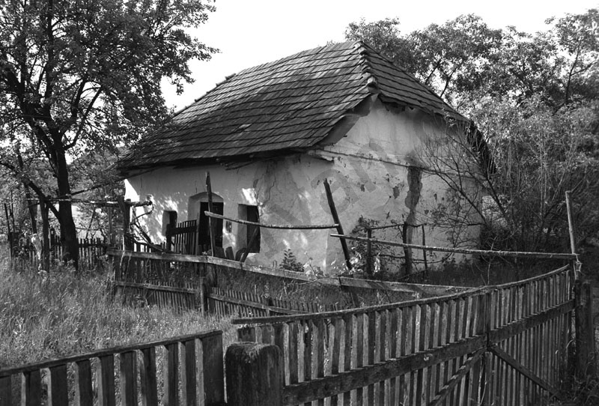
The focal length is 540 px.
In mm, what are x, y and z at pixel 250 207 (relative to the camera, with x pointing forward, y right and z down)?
(11828, -1070, 90)

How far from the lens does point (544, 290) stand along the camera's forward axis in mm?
4934

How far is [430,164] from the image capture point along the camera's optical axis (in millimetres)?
11805

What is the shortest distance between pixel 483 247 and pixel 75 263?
8.70 metres

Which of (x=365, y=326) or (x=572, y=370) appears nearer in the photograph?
(x=365, y=326)

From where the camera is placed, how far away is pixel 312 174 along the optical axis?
10117mm

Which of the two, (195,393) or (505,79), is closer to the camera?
(195,393)

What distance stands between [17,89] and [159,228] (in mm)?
4481

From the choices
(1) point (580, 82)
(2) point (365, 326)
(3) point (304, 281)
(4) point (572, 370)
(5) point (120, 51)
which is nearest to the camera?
(2) point (365, 326)

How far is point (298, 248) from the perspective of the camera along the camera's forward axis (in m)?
10.3

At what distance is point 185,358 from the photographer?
233 cm

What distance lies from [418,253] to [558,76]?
11023 mm

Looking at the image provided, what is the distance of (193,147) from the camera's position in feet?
40.6

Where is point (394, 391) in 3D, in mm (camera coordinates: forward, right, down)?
(3309, 578, 1150)

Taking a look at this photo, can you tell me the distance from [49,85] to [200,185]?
394 centimetres

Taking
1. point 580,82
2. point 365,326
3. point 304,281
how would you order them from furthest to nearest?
point 580,82, point 304,281, point 365,326

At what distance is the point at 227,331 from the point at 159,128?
31.3 ft

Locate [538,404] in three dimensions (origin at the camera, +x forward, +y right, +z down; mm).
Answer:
(4820, 2128, 1795)

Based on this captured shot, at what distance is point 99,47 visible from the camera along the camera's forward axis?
38.7ft

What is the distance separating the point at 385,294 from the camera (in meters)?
6.45

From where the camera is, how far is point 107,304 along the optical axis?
695 centimetres

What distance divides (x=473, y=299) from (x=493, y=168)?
7544 mm

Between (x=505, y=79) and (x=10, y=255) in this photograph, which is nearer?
(x=10, y=255)
